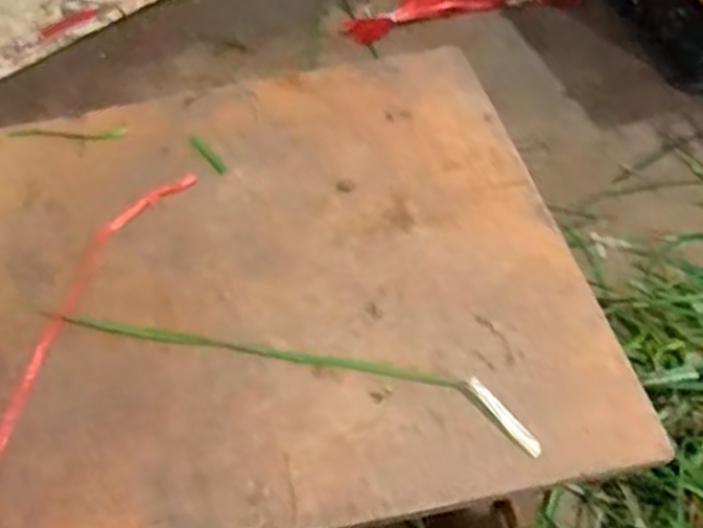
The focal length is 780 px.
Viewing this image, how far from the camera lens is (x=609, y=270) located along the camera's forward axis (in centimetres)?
99.5

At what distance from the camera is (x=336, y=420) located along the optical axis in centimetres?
50.9

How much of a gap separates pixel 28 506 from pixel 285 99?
15.26 inches

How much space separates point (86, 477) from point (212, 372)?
0.335 feet

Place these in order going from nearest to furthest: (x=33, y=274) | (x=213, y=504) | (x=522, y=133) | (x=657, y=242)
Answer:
(x=213, y=504) → (x=33, y=274) → (x=657, y=242) → (x=522, y=133)

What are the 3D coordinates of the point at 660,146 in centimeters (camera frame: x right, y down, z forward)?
(42.4, -16.4, 112.5)

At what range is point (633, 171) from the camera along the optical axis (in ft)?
3.603

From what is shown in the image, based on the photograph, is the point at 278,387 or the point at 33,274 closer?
the point at 278,387

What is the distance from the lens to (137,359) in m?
0.530

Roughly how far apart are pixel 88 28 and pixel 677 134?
99.6 cm

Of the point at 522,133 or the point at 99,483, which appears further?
the point at 522,133

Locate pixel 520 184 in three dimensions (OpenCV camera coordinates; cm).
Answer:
(13.2, -6.3, 63.1)

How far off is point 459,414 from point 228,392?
14.8cm

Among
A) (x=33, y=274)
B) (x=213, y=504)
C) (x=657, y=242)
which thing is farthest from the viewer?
(x=657, y=242)

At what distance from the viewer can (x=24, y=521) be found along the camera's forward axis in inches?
18.43

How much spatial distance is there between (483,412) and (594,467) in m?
0.070

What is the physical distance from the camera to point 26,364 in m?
0.527

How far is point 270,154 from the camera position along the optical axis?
635 mm

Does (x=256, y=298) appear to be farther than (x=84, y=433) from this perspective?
Yes

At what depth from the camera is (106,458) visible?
0.488 m

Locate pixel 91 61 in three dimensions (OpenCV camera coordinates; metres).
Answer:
(-0.467, -0.364, 1.349)

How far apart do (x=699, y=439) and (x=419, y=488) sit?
443 mm

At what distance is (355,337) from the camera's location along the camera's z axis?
545 millimetres
